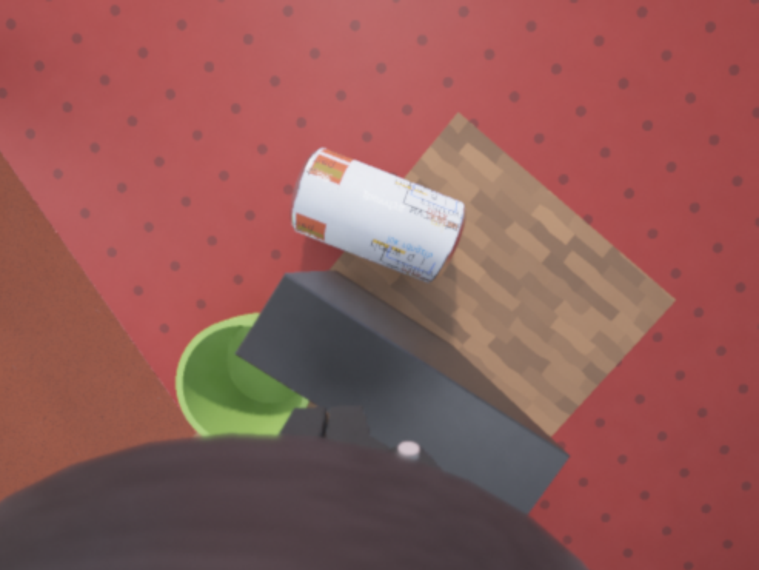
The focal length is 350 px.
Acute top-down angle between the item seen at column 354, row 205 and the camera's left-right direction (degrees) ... 21
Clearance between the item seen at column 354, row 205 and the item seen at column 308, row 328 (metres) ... 0.019
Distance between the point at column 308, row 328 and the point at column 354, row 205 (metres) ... 0.139
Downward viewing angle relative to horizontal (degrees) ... 87
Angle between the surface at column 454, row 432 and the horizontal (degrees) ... 0
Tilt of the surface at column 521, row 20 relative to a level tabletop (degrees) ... 0
